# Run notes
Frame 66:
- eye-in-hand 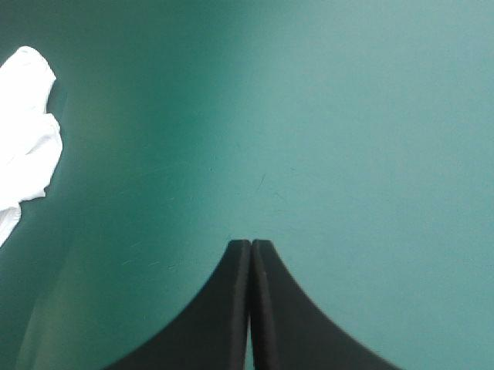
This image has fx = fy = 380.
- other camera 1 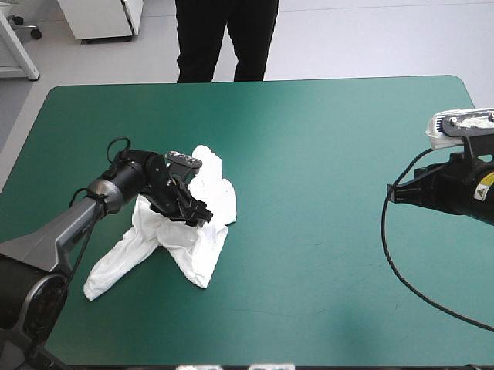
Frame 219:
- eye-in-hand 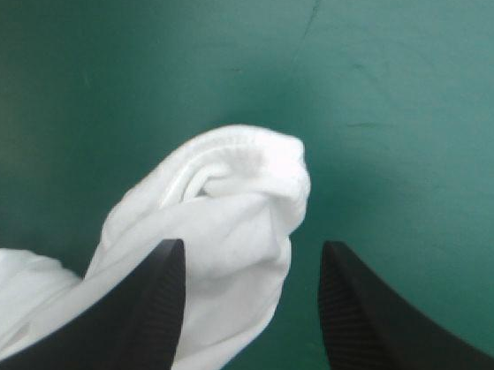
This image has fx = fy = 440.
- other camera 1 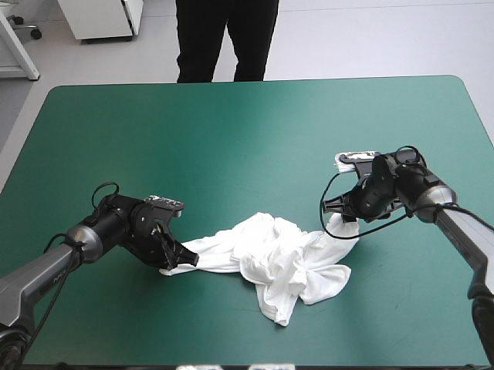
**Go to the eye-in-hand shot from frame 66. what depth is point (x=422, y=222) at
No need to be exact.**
about 0.43m

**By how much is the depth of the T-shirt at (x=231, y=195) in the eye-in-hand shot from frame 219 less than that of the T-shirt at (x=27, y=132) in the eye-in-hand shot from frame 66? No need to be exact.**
0.36m

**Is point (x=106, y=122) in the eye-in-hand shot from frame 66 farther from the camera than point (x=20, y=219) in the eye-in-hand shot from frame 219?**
yes

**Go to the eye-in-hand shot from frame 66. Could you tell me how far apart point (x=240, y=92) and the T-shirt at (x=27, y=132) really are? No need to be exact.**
about 0.28m

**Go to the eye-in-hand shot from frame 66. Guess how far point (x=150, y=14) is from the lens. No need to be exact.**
about 0.58m

